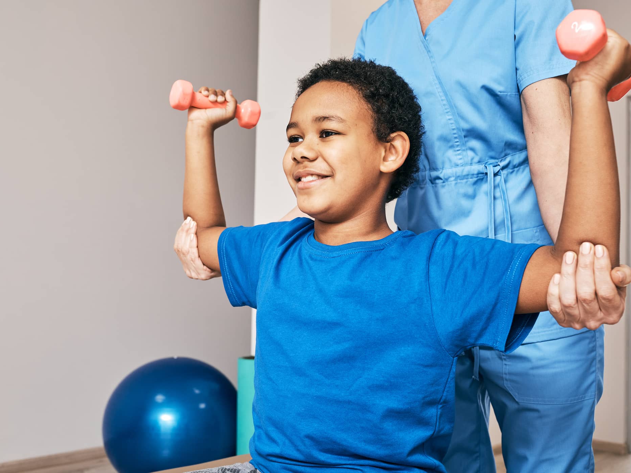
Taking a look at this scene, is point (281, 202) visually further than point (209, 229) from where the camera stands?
Yes

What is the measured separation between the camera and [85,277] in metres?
2.87

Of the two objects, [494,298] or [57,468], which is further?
[57,468]

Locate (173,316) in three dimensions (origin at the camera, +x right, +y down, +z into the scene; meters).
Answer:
(-0.79, 0.45, 3.26)

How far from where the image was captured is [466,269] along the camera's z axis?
28.7 inches

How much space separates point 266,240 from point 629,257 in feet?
9.52

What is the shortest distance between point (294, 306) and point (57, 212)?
2284 mm

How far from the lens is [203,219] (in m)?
1.08

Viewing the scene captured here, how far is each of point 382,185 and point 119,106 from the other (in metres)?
2.46

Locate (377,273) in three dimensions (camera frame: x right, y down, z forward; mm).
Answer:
(85, 51, 807)

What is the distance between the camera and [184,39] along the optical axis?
133 inches

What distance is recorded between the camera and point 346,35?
2.04 meters

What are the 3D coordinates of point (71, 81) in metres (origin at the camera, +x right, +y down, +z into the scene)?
(-1.19, -0.75, 2.85)

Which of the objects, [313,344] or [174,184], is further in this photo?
[174,184]

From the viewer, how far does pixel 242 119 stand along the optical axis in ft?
3.62

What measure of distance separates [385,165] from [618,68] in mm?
373

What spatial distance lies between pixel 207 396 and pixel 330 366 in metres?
1.23

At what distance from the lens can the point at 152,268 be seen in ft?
10.3

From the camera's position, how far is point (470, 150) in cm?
94

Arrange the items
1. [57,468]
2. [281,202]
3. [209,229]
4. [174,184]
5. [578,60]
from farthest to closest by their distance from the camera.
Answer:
[174,184], [57,468], [281,202], [209,229], [578,60]

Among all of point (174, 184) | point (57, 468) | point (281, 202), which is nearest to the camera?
point (281, 202)

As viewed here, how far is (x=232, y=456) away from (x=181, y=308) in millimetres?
1481

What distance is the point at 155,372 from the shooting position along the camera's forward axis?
1962mm
